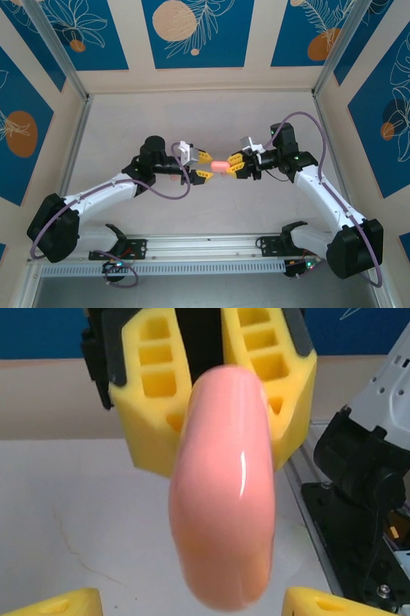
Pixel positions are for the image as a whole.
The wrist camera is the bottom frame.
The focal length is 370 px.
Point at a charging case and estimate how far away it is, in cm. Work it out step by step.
Pixel: (223, 489)
Edge pixels: (170, 488), (274, 488)
Size in pixels = 274 - 170 = 104 px
Physical size ≈ 2.0 cm
Depth = focal length × physical size / size in pixels = 370 × 2.0 / 104 = 7.1 cm
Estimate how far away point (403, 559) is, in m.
0.417
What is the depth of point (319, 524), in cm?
45.7
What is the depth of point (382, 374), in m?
0.348
